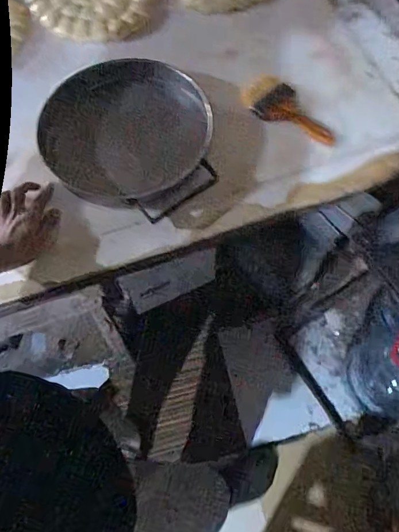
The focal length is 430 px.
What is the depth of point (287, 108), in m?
0.829
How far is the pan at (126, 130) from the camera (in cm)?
80.8
